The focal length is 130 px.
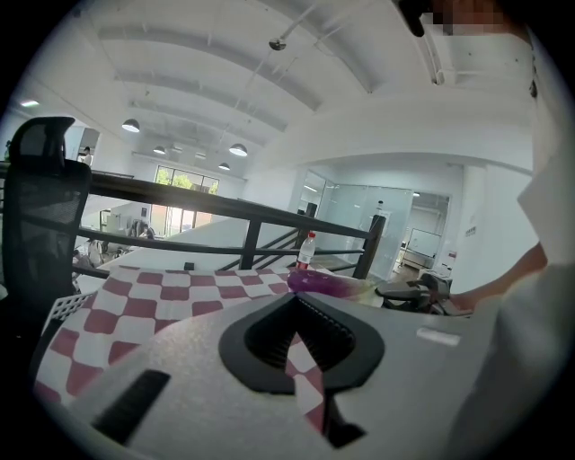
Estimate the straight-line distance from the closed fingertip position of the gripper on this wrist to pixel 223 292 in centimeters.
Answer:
41.4

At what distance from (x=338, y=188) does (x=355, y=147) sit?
265.9 centimetres

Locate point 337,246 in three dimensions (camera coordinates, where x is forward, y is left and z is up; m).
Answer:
(4.407, -1.501, -0.568)

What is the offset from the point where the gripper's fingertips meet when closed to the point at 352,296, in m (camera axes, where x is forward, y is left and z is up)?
(0.102, -0.097, -0.064)

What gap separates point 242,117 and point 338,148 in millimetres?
3295

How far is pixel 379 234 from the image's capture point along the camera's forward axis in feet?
5.800

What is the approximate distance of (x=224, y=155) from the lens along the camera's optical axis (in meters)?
5.206

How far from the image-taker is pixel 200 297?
0.346m

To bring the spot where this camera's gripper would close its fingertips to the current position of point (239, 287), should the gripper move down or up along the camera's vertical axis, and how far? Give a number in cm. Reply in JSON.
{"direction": "down", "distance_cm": 16.1}

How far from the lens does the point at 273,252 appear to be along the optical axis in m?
0.796

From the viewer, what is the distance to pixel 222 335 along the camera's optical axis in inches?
2.06

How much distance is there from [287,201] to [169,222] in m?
4.407

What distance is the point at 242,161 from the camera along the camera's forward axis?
556.9 cm

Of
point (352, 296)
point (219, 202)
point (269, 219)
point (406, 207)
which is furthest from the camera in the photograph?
point (406, 207)

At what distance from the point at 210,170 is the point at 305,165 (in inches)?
172.34

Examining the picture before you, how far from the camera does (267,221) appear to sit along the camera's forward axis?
0.704 m

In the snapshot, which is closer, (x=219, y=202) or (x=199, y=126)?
(x=219, y=202)

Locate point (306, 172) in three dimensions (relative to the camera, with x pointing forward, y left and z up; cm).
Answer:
(388.5, -43.2, 172.5)

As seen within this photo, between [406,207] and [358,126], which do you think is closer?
[358,126]

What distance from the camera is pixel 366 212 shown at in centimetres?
383.5

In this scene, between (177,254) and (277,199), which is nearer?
(177,254)

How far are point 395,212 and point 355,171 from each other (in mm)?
1622

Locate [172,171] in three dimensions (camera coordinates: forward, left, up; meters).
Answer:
(4.410, 5.097, 2.485)

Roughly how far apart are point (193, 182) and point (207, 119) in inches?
108.18

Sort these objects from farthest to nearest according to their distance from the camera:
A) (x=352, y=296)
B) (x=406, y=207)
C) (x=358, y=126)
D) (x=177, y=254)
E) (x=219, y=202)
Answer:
(x=406, y=207)
(x=358, y=126)
(x=177, y=254)
(x=219, y=202)
(x=352, y=296)

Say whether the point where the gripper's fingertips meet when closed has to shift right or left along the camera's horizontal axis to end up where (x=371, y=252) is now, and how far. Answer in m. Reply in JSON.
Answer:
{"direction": "right", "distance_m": 1.116}

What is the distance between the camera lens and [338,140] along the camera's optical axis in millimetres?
2360
